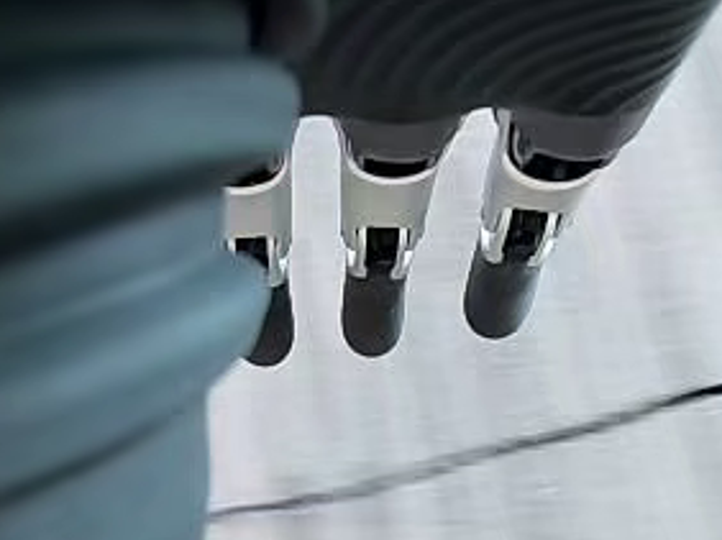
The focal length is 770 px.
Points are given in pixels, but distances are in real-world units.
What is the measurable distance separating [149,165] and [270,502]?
1.938 feet

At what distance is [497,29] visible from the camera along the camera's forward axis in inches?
3.35

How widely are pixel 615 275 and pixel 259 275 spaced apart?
0.558 m

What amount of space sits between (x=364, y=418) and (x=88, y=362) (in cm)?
56.8

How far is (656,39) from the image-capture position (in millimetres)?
94

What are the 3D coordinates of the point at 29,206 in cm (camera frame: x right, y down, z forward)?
(-2.1, -0.4, 4.8)

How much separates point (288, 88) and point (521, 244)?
10.4cm

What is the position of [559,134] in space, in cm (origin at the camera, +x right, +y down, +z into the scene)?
(2.9, -2.0, 12.3)

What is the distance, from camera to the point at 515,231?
162 millimetres

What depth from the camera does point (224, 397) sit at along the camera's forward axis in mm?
649

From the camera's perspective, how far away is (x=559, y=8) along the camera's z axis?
0.275ft

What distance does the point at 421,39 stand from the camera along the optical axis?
8.5cm

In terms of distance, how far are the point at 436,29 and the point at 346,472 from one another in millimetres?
547

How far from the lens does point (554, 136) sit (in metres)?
0.124

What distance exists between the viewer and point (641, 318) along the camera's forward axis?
1.892 feet

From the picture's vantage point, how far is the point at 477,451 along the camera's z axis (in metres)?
0.575

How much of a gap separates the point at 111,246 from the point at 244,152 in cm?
1.5

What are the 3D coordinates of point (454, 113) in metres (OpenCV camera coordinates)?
(0.012, -0.019, 0.103)
